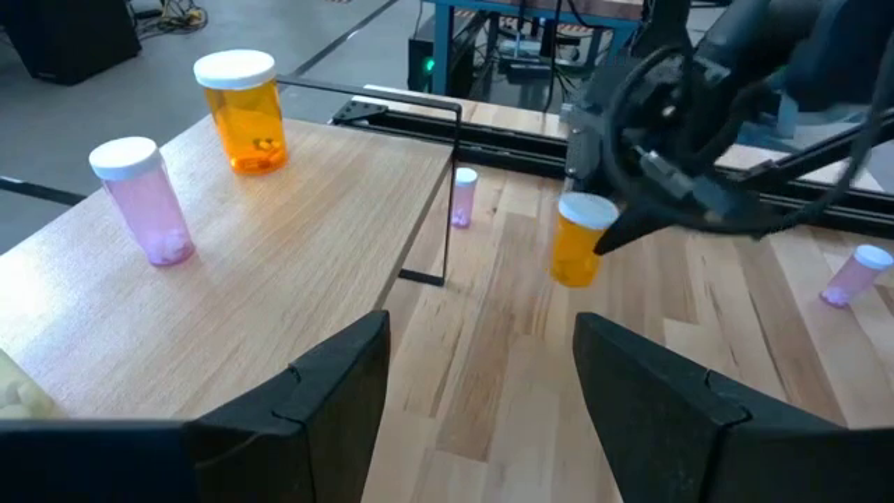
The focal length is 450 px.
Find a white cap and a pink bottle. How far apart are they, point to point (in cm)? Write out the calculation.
White cap: at (231, 70), depth ≈ 25.8 cm
Pink bottle: at (126, 159), depth ≈ 19.6 cm
Gap in the image plane ≈ 6.6 cm
Depth gap = 25.8 - 19.6 = 6.2 cm
Distance = √(gap in the image plane² + depth gap²) = √(6.6² + 6.2²) = 9.1 cm
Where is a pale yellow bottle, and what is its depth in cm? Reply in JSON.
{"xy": [25, 403], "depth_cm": 17.3}
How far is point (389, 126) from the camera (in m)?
0.634
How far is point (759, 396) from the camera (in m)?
0.067
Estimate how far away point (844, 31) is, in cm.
24.6
